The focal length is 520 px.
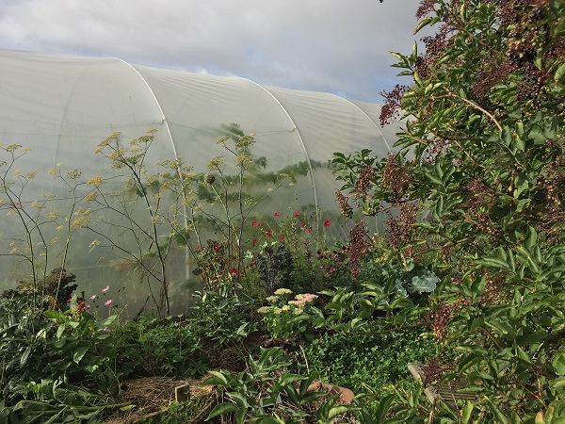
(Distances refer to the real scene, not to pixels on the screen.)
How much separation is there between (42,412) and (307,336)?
7.33ft

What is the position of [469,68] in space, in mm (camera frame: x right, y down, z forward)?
(775, -595, 2141)

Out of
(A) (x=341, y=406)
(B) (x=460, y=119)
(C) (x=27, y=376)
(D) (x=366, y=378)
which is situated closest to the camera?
(A) (x=341, y=406)

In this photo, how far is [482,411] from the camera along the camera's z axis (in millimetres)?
1838

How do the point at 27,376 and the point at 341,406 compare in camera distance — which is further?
the point at 27,376

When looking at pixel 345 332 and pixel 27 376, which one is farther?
pixel 27 376

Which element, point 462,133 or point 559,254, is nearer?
point 559,254

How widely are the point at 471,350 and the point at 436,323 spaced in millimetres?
189

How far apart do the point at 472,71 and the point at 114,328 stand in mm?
3227

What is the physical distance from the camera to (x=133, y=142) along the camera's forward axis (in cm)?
478

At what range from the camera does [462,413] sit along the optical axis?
155cm

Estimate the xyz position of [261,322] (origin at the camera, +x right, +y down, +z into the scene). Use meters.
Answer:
(-0.19, 1.00, 4.65)

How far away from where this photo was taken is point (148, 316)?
482cm

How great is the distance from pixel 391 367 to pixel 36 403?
262 centimetres

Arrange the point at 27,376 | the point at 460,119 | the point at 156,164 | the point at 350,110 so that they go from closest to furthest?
the point at 460,119 → the point at 27,376 → the point at 156,164 → the point at 350,110

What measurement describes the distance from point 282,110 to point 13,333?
16.0ft

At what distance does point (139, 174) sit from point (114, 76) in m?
1.74

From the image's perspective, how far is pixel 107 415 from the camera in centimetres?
327

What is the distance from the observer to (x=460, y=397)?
3090 mm

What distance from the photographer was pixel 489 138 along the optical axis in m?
1.71

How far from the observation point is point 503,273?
1.75 meters

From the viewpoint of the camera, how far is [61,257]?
485cm

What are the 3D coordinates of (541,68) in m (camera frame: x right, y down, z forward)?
(0.77, -0.43, 1.53)
